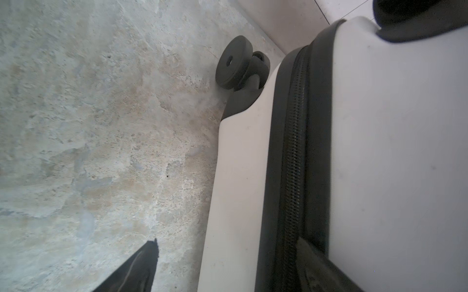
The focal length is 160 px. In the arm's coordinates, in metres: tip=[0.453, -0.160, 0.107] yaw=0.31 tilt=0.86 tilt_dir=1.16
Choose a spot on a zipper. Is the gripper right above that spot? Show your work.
Zipper: pixel (294, 151)
Where the gripper would land: (168, 218)
Offset right in the image ≈ 0.029 m
Offset up in the image ≈ 0.052 m
Image right, in the arm's axes = (cos(yaw), sin(yaw)) = (cos(0.31), sin(0.31)) = (0.952, 0.305)
Image up, in the arm's axes = (-sin(yaw), cos(yaw)) = (-0.305, 0.952)
Move = offset right × image right + offset up × image up = 0.029 × (0.952, 0.305) + 0.052 × (-0.305, 0.952) = (0.012, 0.058) m
Goal = tip + move = (0.453, -0.160) + (0.012, 0.058) = (0.465, -0.102) m
Length of the move = √(0.012² + 0.058²) = 0.059 m
Lined up (within 0.02 m)? 0.059 ≥ 0.02, so no
